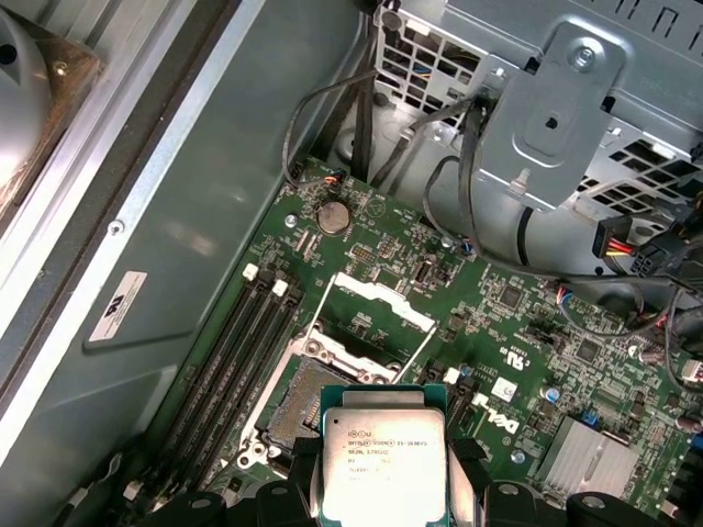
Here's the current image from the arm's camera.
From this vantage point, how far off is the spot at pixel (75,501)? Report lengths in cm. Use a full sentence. Measured from the camera, the spot at pixel (75,501) is 22.7 cm away.
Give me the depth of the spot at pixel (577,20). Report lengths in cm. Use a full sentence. The range from the camera to the spot at pixel (577,20) is 20.0 cm.
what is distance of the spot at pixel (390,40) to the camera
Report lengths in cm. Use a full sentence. Along the camera's viewing axis, the spot at pixel (390,40) is 23.4 cm out.
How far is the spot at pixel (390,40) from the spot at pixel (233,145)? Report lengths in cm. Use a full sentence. The spot at pixel (233,145) lies at a distance from the spot at pixel (390,40) of about 11.0 cm.
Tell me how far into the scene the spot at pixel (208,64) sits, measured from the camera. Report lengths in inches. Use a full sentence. The camera sees the spot at pixel (208,64) at a depth of 5.2 in.
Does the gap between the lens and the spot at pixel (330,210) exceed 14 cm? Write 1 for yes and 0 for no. 1
